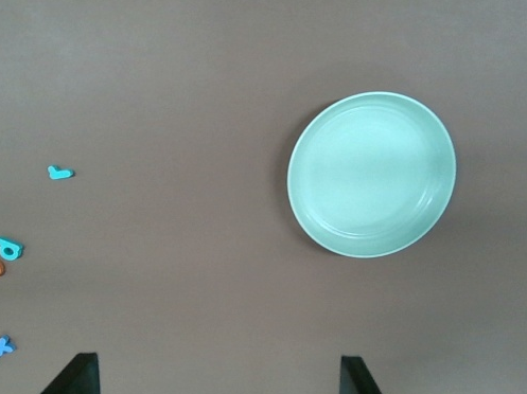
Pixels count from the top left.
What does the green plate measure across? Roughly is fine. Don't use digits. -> twenty centimetres
